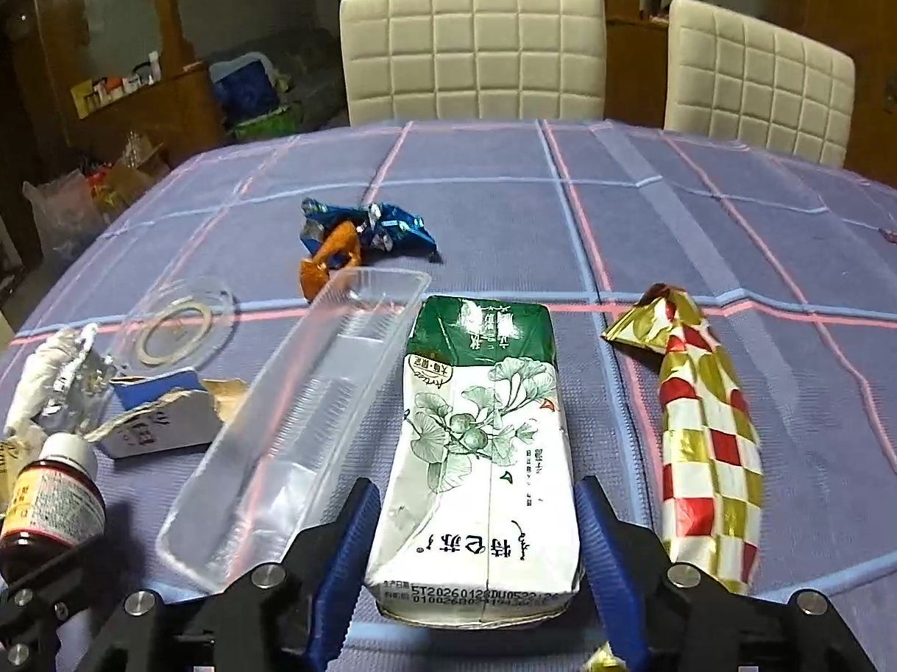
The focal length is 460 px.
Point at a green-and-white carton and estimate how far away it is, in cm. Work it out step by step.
Position in the image: (485, 455)
Edges: (393, 458), (570, 473)
Apparent size = sqrt((570 - 393)**2 + (473 - 458)**2) = 178 px
True size ~ 4.6 cm
Depth = focal length * true size / apparent size = 460 * 4.6 / 178 = 11.9 cm
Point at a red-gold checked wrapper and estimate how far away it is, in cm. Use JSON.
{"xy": [706, 426], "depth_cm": 13.4}
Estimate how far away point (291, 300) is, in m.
0.248
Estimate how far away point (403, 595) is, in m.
0.091
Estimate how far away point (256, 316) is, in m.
0.240
